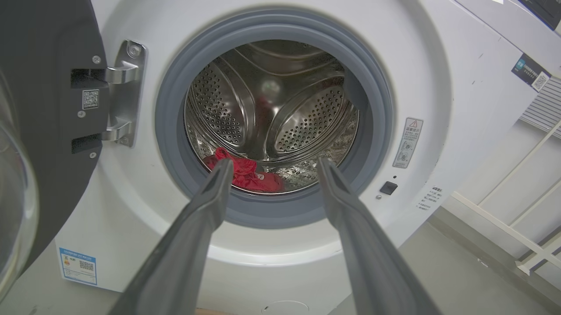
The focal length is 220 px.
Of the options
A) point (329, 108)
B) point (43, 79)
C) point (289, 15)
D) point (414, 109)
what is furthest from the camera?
point (329, 108)

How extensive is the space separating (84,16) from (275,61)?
0.483m

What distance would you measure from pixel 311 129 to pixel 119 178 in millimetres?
549

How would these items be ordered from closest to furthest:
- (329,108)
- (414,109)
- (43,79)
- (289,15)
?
1. (43,79)
2. (289,15)
3. (414,109)
4. (329,108)

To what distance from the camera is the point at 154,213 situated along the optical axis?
1.216ft

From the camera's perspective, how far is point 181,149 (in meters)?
0.337

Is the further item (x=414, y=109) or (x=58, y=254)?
(x=58, y=254)

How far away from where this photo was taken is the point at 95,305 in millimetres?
446

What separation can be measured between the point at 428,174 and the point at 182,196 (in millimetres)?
399

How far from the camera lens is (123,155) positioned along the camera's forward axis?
0.319 meters

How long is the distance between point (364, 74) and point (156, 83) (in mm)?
265

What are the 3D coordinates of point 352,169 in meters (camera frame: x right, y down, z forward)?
(0.130, 0.031, 0.382)

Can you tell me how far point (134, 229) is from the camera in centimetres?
36.5

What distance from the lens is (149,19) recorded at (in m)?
0.239

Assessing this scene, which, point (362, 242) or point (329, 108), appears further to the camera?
point (329, 108)

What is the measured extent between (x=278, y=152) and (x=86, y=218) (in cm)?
53.6

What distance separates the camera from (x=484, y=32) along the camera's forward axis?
24.1 centimetres

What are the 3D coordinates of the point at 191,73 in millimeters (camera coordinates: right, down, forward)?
(-108, -97, 267)

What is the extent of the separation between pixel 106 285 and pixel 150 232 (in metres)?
0.225

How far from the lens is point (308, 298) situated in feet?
1.614

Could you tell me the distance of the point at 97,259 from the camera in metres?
0.404

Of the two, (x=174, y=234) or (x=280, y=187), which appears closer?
(x=174, y=234)

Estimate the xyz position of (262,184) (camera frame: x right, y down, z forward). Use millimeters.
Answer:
(-39, 79, 523)
